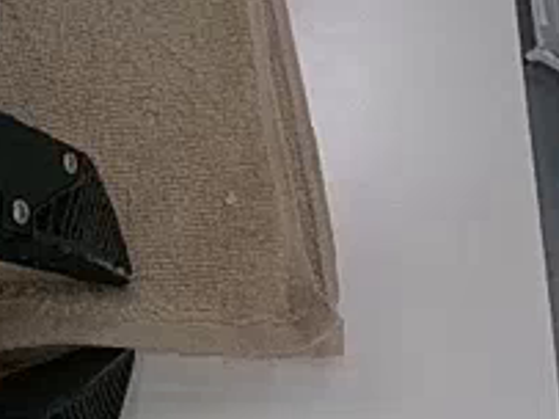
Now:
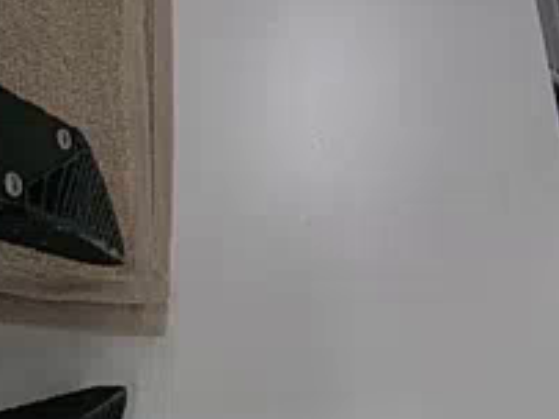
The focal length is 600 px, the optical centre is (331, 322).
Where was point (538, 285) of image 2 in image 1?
[483, 338]
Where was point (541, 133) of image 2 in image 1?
[508, 147]
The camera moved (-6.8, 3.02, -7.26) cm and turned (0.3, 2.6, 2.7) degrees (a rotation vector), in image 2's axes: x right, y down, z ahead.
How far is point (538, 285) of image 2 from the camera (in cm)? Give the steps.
Match in image 1: (483, 338)
Lens distortion: small
With the camera's turn undone = (483, 338) rotated by (-0.3, -2.6, -2.7) degrees = (455, 334)
Parallax in x = 455 − 538 = -83 px
Pixels from centre = 455 − 331 = 124 px
Depth = (focal length × move right − pixels from centre × move ahead) / parallax = (600 × (-6.8) − 124 × (-7.26)) / (-83) = (-4080 − (-900.24)) / (-83) = -3179.76 / (-83) = 38.3 cm
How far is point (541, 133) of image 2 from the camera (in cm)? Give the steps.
Match in image 1: (508, 147)
Lens distortion: small
With the camera's turn undone = (508, 147) rotated by (-0.3, -2.6, -2.7) degrees = (470, 145)
Parallax in x = 470 − 541 = -71 px
Pixels from centre = 470 − 331 = 139 px
Depth = (focal length × move right − pixels from centre × move ahead) / parallax = (600 × (-6.8) − 139 × (-7.26)) / (-71) = (-4080 − (-1009.14)) / (-71) = -3070.86 / (-71) = 43.3 cm
